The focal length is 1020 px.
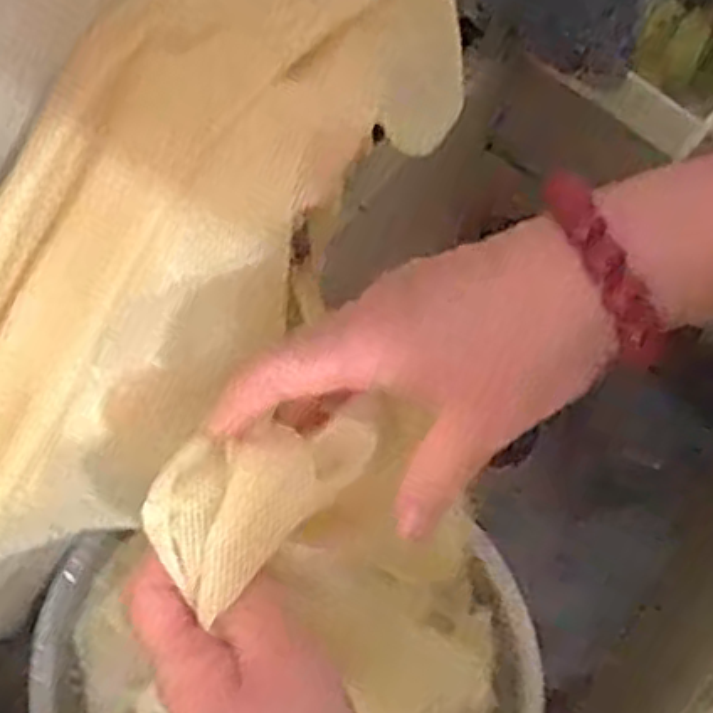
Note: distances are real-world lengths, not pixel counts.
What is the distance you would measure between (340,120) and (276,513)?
193 millimetres

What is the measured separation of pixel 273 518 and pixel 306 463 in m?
0.024

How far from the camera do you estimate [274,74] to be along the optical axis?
0.446 m

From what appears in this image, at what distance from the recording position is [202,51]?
0.439m

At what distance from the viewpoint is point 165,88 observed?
1.428 ft

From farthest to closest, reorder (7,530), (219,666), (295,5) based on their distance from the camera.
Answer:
(7,530) > (295,5) > (219,666)

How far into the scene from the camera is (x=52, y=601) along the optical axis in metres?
0.741

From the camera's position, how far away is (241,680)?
338 mm

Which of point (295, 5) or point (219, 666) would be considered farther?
point (295, 5)

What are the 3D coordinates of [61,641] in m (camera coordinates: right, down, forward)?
(-0.225, 0.218, 0.742)

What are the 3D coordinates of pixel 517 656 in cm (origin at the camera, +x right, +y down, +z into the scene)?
(11.9, 22.7, 77.1)

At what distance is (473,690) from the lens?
77.6 centimetres

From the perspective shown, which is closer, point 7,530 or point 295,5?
point 295,5

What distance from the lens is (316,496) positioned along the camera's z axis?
0.371m

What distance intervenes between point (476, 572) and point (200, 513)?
470 mm

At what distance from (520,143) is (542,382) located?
1.933 feet

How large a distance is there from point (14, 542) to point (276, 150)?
28.1cm

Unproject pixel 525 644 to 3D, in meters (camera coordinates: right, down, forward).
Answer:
(0.126, 0.219, 0.774)

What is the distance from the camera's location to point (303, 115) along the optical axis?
1.485 ft

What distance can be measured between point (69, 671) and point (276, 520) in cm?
45.7

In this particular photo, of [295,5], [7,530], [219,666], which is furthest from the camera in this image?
[7,530]

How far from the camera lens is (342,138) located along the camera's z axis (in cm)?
46.6
